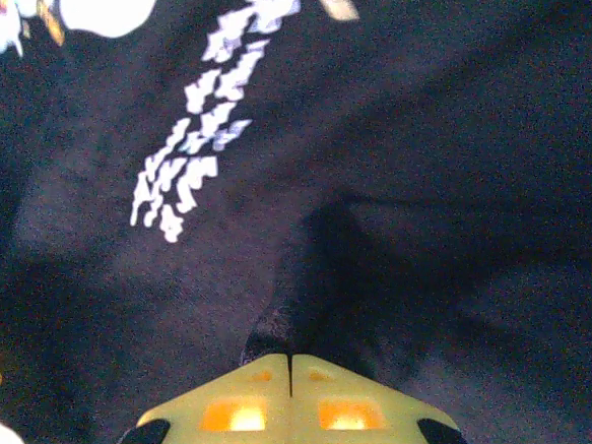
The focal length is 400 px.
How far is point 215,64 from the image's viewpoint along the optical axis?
117 millimetres

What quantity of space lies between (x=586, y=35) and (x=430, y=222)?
0.05 m

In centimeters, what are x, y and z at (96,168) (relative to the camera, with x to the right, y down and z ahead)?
(-7.0, -1.9, 13.8)

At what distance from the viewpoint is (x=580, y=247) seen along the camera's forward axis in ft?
0.32

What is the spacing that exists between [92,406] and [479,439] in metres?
0.14

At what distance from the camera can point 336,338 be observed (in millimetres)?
117

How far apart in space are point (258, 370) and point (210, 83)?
0.273 feet

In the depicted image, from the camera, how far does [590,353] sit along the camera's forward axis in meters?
0.10

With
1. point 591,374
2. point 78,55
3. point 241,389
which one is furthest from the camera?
point 78,55

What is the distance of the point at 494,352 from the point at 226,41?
0.369ft

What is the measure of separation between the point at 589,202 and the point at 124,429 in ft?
0.58

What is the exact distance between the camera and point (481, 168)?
10.0 cm

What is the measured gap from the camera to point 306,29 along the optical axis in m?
0.11

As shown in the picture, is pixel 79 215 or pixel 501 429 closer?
pixel 501 429

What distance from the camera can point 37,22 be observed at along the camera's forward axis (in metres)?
0.13

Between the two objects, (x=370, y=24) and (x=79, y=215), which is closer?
(x=370, y=24)

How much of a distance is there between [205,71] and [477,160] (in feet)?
0.26

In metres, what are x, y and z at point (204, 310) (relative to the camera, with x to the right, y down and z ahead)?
(-0.031, 0.030, 0.135)

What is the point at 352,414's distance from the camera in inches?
2.83

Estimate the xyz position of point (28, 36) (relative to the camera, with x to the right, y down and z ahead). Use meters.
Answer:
(-0.093, -0.064, 0.135)

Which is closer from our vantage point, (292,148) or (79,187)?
(292,148)

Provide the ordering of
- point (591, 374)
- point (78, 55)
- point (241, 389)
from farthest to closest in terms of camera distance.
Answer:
point (78, 55), point (591, 374), point (241, 389)

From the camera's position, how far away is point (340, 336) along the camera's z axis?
0.12m
